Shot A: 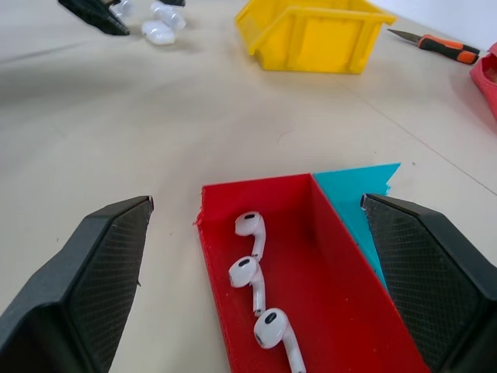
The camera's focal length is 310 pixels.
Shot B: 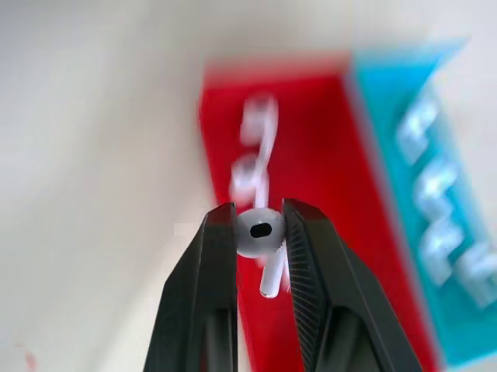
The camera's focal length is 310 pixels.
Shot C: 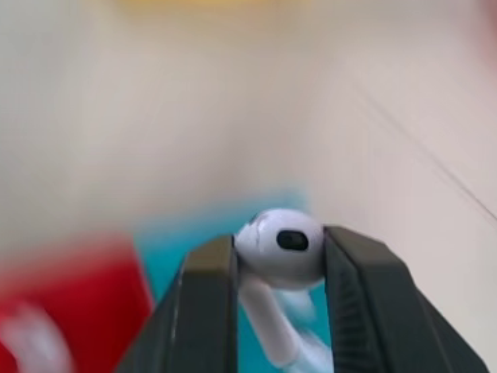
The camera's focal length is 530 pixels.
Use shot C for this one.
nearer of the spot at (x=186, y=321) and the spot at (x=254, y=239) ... spot at (x=186, y=321)
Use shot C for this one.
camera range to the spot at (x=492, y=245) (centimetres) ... 26.4
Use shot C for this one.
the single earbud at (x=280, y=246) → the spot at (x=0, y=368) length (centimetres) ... 15.6
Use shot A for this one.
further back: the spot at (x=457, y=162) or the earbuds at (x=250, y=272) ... spot at (x=457, y=162)
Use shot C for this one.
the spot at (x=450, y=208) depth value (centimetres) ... 27.9
